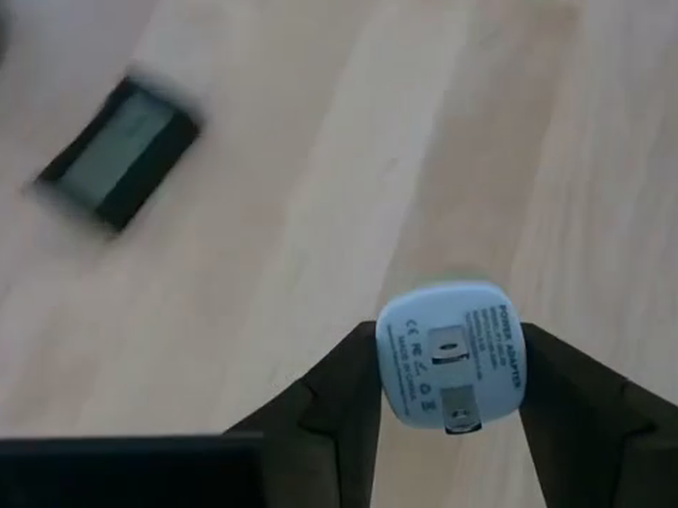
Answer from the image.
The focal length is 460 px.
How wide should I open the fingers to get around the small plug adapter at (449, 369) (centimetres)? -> Approx. 2.8 cm.
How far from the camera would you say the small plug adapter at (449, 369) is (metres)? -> Approx. 0.085 m.
